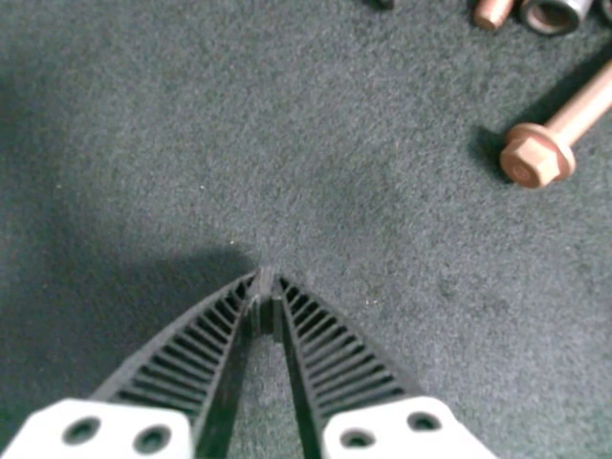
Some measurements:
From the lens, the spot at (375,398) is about 8.3 cm away.
